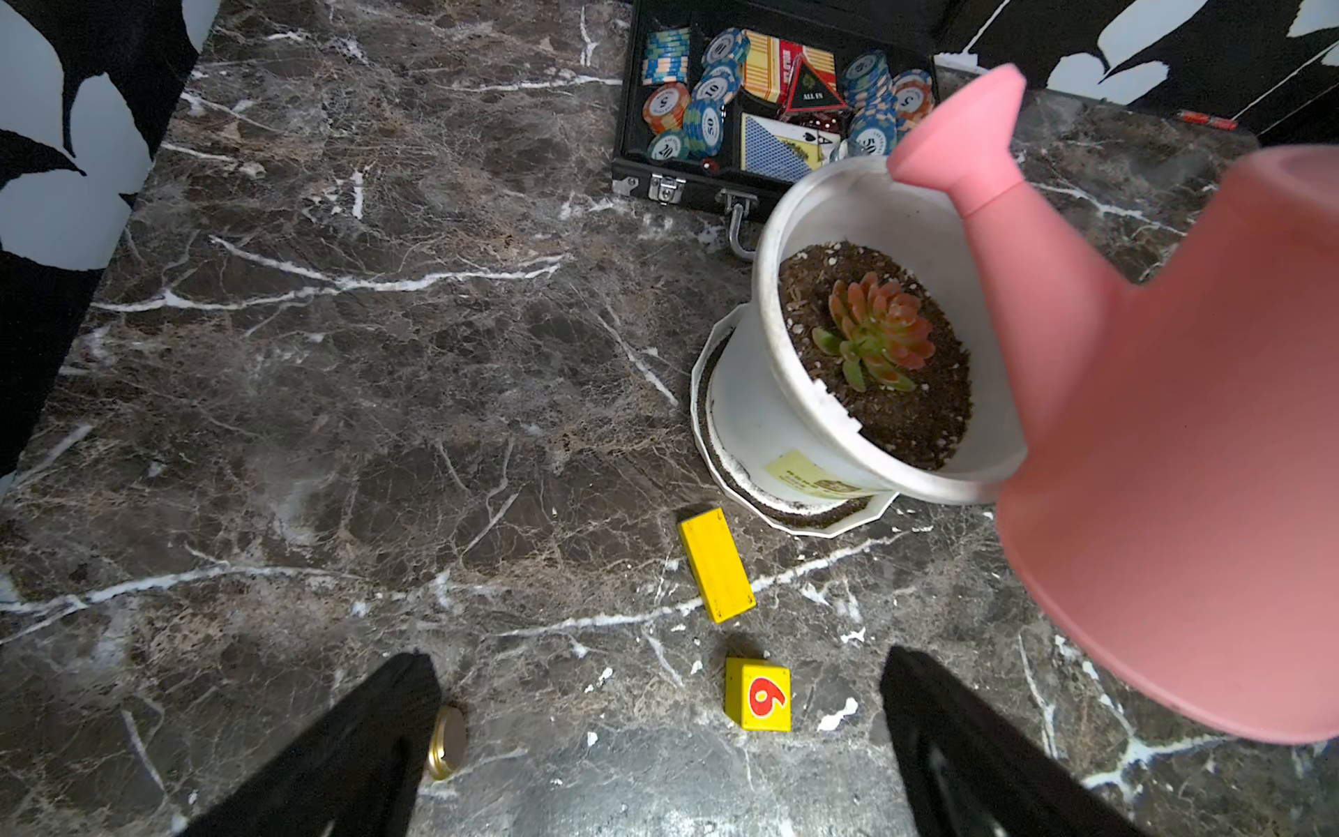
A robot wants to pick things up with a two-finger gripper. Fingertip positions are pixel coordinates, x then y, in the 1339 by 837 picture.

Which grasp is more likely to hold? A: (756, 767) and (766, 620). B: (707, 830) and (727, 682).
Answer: A

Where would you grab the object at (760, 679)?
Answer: [[744, 744], [758, 637]]

